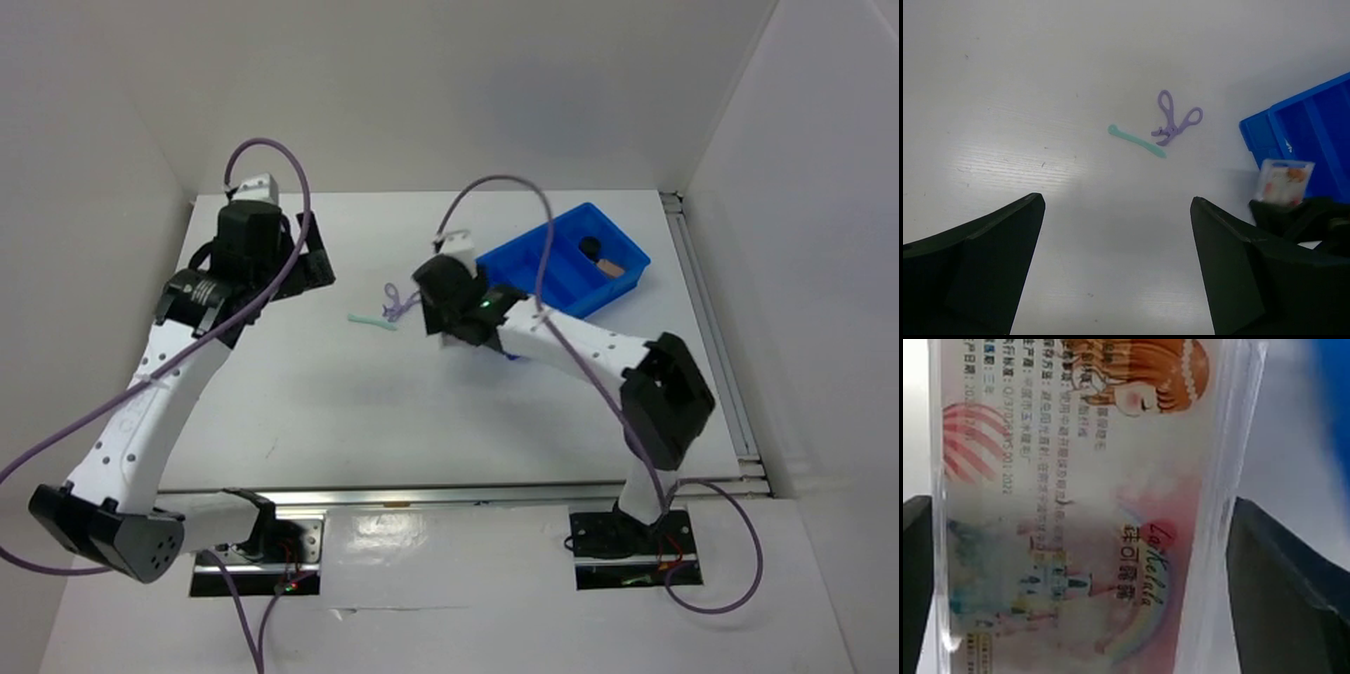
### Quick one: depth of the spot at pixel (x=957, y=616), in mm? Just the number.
144

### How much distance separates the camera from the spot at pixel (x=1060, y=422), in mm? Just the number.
123

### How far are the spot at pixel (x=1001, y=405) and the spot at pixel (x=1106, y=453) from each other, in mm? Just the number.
21

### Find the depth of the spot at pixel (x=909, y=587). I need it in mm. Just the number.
126

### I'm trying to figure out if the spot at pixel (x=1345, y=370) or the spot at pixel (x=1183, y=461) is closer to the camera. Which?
spot at pixel (x=1183, y=461)

